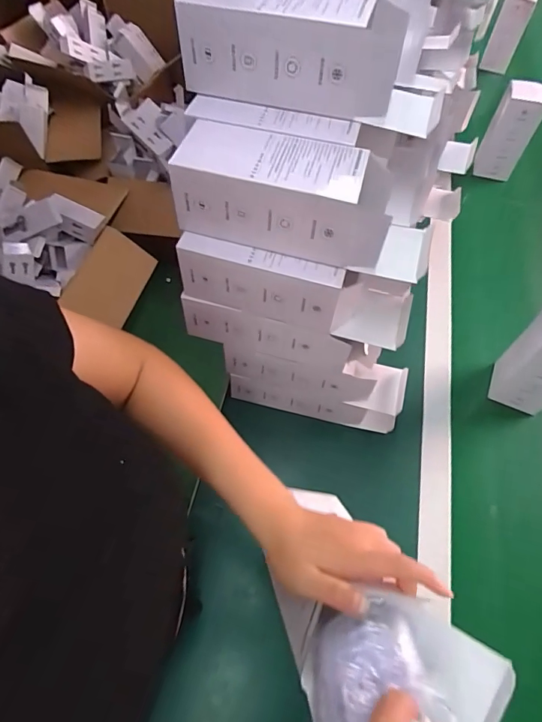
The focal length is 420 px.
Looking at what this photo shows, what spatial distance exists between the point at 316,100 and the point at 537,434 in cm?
55.4

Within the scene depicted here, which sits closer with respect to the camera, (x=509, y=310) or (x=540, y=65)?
(x=509, y=310)

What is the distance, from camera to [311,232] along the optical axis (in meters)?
0.374

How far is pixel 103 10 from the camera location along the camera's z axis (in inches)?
70.98

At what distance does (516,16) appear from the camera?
1088 millimetres

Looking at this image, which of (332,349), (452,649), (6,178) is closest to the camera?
(452,649)

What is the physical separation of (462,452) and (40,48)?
6.828ft

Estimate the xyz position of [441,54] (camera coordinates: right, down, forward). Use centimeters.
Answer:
(23.4, -42.1, 58.3)

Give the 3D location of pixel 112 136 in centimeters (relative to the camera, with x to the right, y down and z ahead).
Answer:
(-54.3, -76.6, 145.3)

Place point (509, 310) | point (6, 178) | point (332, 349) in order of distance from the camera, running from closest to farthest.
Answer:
point (332, 349) → point (509, 310) → point (6, 178)

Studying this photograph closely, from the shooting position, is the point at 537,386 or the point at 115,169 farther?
the point at 115,169

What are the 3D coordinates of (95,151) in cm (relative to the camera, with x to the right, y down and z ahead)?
(-70.7, -84.4, 171.4)

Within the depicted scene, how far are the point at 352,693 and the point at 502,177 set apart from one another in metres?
0.999

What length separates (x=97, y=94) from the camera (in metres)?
1.633

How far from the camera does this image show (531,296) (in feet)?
2.918

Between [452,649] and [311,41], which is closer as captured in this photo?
[452,649]

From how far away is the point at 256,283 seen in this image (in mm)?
410

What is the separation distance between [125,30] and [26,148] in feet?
2.703

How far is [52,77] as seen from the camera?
5.414 ft

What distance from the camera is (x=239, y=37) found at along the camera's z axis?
36.0 centimetres

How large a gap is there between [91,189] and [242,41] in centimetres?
133.8

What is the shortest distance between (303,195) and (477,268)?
0.685 metres

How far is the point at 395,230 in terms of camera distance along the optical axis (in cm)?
42.2
